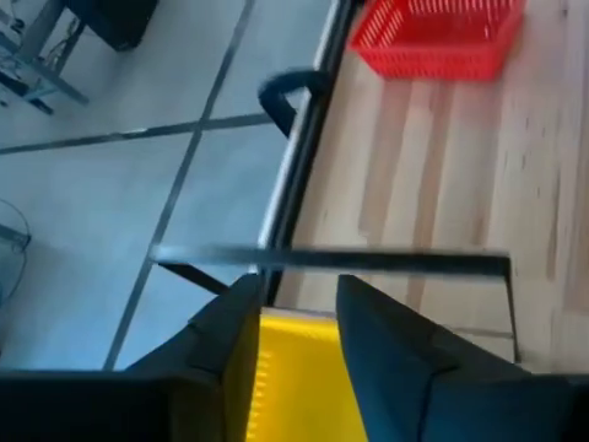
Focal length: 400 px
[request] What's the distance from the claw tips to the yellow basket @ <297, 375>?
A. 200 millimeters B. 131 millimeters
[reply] A. 200 millimeters
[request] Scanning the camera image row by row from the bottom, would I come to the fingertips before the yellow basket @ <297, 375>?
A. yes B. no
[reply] B. no
